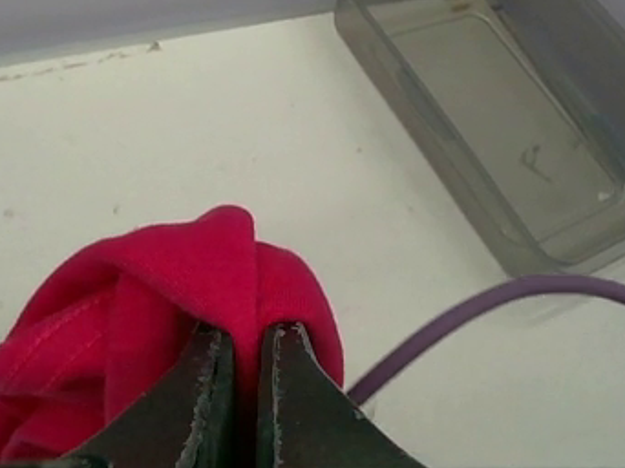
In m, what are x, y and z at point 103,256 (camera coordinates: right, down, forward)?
(-0.044, 0.005, 0.149)

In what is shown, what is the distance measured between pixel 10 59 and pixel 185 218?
240 millimetres

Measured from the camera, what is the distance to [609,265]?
30.24 inches

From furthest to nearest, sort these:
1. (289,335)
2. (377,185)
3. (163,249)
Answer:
1. (377,185)
2. (163,249)
3. (289,335)

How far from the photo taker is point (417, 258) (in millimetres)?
699

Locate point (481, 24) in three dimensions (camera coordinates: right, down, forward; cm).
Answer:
(21.5, -26.6, 89.4)

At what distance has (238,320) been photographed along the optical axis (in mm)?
125

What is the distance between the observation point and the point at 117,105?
688 mm

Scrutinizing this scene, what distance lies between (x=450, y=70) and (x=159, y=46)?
0.341 metres

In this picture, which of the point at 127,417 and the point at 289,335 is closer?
the point at 127,417

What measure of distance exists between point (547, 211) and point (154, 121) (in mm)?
427

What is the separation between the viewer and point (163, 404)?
0.092 m

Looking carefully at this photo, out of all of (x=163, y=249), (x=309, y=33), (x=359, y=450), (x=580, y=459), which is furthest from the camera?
(x=309, y=33)

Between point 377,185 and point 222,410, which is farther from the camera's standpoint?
point 377,185

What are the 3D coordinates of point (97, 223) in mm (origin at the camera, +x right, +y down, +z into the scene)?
(-189, -9, 624)

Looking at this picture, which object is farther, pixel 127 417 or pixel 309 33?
pixel 309 33

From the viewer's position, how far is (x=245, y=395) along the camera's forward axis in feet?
0.313

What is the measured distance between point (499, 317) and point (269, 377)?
2.045 ft

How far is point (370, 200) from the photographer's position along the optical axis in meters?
0.716

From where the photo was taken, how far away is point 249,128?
0.718 m

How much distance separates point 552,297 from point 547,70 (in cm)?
31.0

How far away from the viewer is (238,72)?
74.9 centimetres

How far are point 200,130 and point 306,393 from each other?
62.7 centimetres
